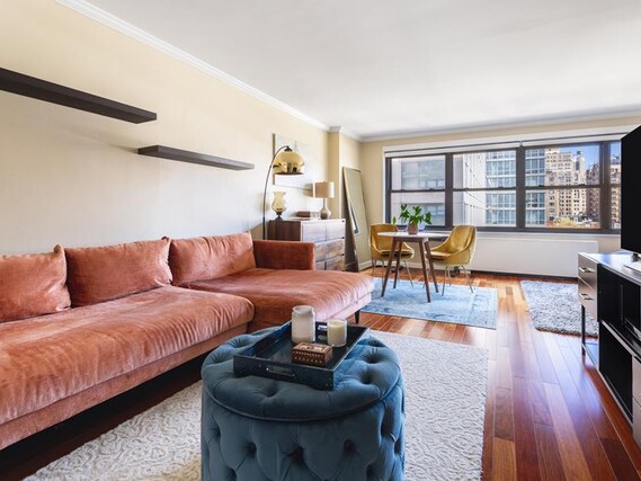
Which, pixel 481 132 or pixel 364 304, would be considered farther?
pixel 481 132

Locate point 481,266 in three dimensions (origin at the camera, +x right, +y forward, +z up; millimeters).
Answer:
(2683, 5938, -433)

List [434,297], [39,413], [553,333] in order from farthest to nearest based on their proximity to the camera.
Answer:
[434,297] → [553,333] → [39,413]

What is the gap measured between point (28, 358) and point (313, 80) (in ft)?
11.4

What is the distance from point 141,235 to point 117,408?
1.45 meters

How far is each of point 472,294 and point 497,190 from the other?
2.46m

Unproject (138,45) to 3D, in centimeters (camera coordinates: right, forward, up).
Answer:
(-146, 290, 156)

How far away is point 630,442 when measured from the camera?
5.17ft

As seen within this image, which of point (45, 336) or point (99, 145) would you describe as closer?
point (45, 336)

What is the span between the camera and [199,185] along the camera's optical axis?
3.52m

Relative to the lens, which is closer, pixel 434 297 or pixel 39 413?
pixel 39 413

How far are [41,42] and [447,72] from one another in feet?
11.1

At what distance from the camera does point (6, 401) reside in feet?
4.09

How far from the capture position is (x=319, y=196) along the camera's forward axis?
16.6 feet

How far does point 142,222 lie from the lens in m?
2.96

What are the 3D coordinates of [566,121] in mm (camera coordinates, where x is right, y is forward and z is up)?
(3688, 5339, 1791)

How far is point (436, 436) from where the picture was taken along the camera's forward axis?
5.35 ft

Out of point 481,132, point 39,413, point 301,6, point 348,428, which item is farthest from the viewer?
point 481,132

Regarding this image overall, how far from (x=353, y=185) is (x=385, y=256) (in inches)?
69.1

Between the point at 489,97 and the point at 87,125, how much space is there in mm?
4287

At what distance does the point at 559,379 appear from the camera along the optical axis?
220 centimetres

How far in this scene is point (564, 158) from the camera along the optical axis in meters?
5.59

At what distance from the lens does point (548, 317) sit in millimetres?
3439
